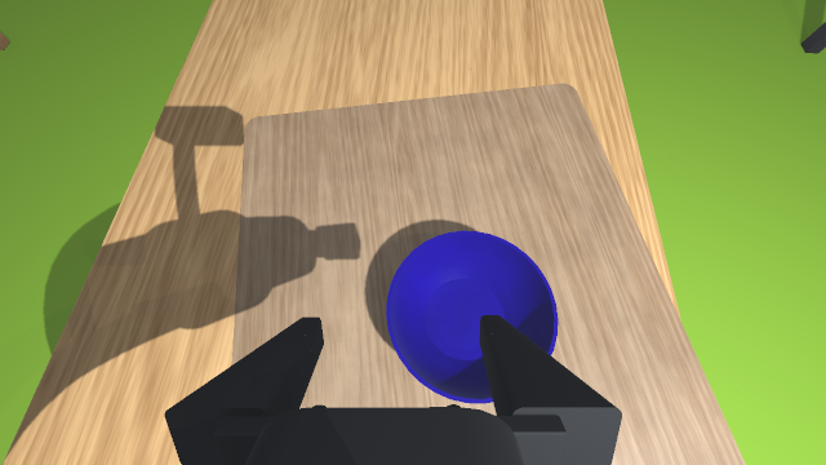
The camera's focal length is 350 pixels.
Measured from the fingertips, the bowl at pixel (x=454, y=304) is 16.8 cm away.
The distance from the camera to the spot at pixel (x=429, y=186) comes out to 36.2 cm.
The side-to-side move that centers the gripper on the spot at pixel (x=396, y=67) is 2.2 cm left.
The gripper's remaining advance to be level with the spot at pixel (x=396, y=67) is 34.8 cm.
